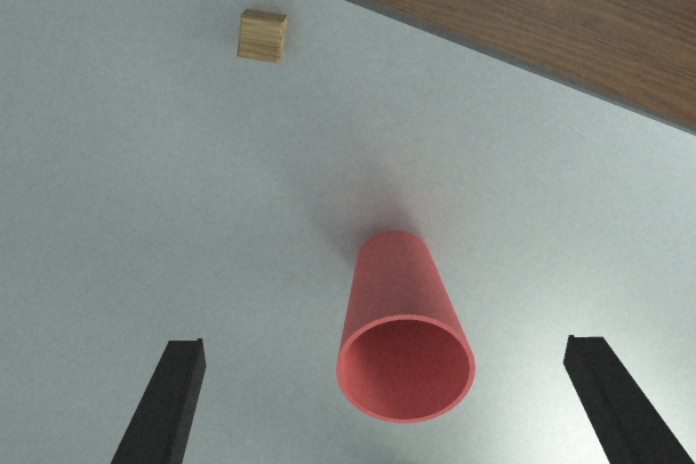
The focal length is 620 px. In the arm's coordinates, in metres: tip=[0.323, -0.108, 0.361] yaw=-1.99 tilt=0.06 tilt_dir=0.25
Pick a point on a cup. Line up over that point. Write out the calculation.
Cup: at (401, 351)
Going straight down, the gripper lands at: (365, 55)
Error right in the image ≈ 0.025 m
Error up in the image ≈ -0.174 m
Image right, in the arm's axes = (cos(yaw), sin(yaw)) = (cos(-1.99), sin(-1.99)) = (-0.407, -0.913)
Image up, in the arm's axes = (-sin(yaw), cos(yaw)) = (0.913, -0.407)
Move = error right × image right + error up × image up = 0.025 × (-0.407, -0.913) + (-0.174) × (0.913, -0.407) = (-0.169, 0.048) m
Target = tip + move = (0.323, -0.108) + (-0.169, 0.048) = (0.154, -0.060) m
Distance to move = √((-0.169)² + 0.048²) = 0.176 m
Already lined up (within 0.02 m)? 0.176 ≥ 0.02, so no
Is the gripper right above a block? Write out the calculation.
Block: at (262, 36)
Going straight down, the gripper lands at: (365, 55)
Error right in the image ≈ -0.057 m
Error up in the image ≈ 0.016 m
Image right, in the arm's axes = (cos(yaw), sin(yaw)) = (cos(-1.99), sin(-1.99)) = (-0.407, -0.913)
Image up, in the arm's axes = (-sin(yaw), cos(yaw)) = (0.913, -0.407)
Move = error right × image right + error up × image up = -0.057 × (-0.407, -0.913) + 0.016 × (0.913, -0.407) = (0.038, 0.046) m
Target = tip + move = (0.323, -0.108) + (0.038, 0.046) = (0.361, -0.062) m
Distance to move = √(0.038² + 0.046²) = 0.060 m
Lined up (within 0.02 m)? 0.060 ≥ 0.02, so no
